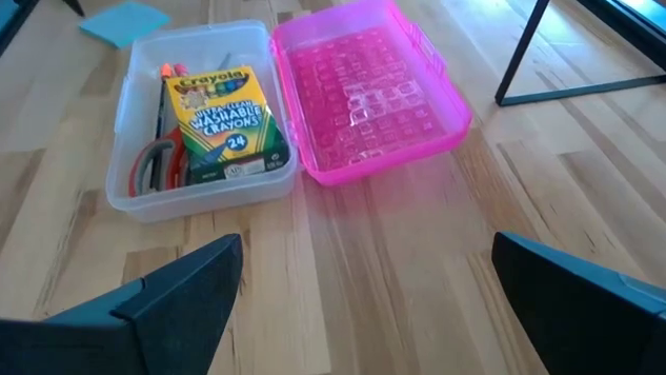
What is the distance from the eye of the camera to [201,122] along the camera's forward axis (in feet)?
0.848

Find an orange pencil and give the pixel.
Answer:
[166,74]

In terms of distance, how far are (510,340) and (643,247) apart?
133 millimetres

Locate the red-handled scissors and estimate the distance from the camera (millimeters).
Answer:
(155, 166), 277 millimeters

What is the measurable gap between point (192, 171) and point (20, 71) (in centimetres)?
29.6

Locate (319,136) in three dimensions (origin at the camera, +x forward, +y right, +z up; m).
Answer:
(0.308, -0.012, 0.046)

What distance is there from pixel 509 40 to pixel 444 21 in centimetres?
8.3

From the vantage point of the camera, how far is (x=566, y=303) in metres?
0.076

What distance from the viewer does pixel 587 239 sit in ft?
0.811

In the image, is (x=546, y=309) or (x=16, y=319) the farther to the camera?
(x=16, y=319)

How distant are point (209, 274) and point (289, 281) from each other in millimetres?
153

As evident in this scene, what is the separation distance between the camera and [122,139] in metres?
0.273

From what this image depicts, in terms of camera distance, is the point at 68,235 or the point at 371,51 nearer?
the point at 68,235

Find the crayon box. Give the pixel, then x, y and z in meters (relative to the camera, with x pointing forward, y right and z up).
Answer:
[220, 120], at (0.262, -0.086, 0.051)

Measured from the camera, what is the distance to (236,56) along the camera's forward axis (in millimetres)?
376

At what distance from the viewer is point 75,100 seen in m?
0.346

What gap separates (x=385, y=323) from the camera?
0.705 feet

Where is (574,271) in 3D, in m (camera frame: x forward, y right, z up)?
(0.075, 0.055, -0.019)

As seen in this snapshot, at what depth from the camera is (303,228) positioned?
0.256 metres

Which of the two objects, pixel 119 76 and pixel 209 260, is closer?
pixel 209 260
